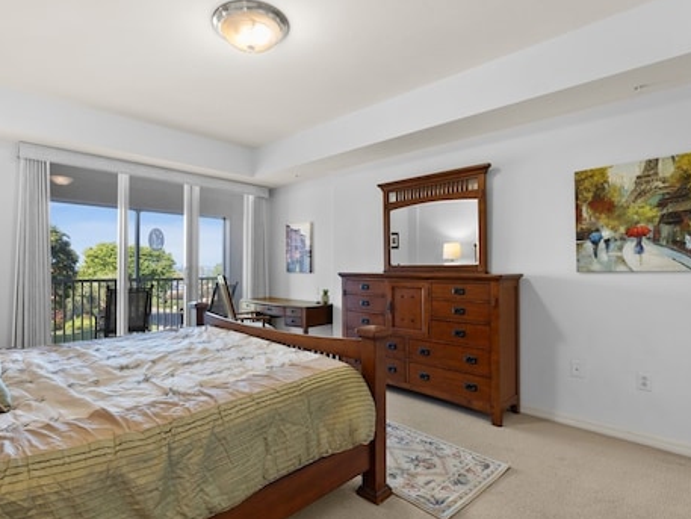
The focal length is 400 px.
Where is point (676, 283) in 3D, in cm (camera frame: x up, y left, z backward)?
(-16, -210, -274)

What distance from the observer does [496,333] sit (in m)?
3.06

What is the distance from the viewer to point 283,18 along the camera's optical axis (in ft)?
7.45

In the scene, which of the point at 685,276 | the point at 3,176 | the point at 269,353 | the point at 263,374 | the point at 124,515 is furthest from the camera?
the point at 3,176

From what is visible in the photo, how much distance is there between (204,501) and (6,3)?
106 inches

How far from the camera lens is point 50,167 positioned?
3.56 meters

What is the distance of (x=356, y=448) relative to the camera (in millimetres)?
1952

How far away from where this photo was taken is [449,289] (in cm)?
334

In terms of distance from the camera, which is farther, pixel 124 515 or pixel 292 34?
pixel 292 34

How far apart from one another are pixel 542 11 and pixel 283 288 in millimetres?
4067

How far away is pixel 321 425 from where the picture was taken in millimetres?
1743

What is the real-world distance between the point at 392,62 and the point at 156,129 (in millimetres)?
2459

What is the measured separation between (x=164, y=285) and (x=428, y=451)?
3415mm

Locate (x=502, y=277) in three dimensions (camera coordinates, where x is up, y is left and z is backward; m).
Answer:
(-0.14, -1.16, -3.10)

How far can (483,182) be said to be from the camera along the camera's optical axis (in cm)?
355

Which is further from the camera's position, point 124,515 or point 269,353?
point 269,353

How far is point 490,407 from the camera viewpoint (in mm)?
3059

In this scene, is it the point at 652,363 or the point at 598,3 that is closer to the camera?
the point at 598,3

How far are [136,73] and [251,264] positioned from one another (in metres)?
2.90

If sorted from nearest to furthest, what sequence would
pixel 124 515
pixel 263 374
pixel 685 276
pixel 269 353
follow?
1. pixel 124 515
2. pixel 263 374
3. pixel 269 353
4. pixel 685 276

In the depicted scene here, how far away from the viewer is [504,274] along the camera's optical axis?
127 inches

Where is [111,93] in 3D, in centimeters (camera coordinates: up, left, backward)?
(136, 194, -315)

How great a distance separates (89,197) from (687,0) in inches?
187
